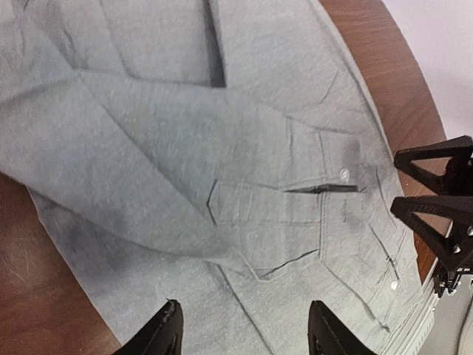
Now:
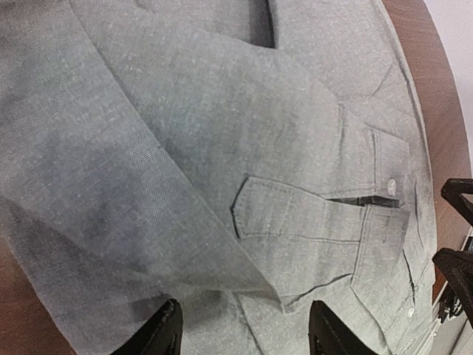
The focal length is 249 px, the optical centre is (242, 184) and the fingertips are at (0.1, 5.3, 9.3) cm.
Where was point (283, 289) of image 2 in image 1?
[258, 263]
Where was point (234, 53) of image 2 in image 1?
[195, 99]
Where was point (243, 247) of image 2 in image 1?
[220, 231]
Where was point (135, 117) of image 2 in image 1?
[136, 150]
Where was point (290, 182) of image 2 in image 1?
[250, 181]
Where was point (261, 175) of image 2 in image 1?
[227, 179]
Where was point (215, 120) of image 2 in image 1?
[188, 145]
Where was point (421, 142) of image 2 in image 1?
[377, 133]
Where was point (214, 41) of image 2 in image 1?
[180, 94]
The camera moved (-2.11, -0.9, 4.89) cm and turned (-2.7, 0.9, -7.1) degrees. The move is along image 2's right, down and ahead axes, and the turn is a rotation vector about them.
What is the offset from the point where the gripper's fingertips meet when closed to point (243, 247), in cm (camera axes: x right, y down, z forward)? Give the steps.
Match in image 1: (220, 231)
Lens distortion: small
Without the rotation = (220, 231) rotated by (2.7, -0.9, 7.1) degrees = (211, 216)
Parallax in x = 211 - 243 = -32 px
Pixels from centre = 211 - 242 = -31 px
Depth = (focal length · move right - pixels from centre · move ahead) / parallax = (249 · (-2.11) - (-31) · 4.89) / (-32) = (-525.39 - (-151.59)) / (-32) = -373.8 / (-32) = 11.7 cm
Right of the camera = (x - centre x) · depth / focal length = (243 - 242) · 11.7 / 249 = 0.0 cm
Down from the camera = (y - centre y) · depth / focal length = (247 - 184) · 11.7 / 249 = 3.0 cm
Offset = (right, down, depth) - fingertips = (0.0, 3.0, 11.7) - (0.1, 5.3, 9.3) = (-0.1, -2.3, 2.4) cm
Between the fingers? no
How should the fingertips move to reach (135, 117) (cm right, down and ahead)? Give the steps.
Match in image 1: (136, 150)
Lens distortion: too large to triangulate
Estimated depth ≈ 7.6 cm
Right of the camera ≈ -3.6 cm
Down from the camera ≈ -2.3 cm
Offset = (right, down, depth) - fingertips = (-3.6, -2.3, 7.6) - (0.1, 5.3, 9.3) = (-3.7, -7.6, -1.7) cm
Between the fingers? no
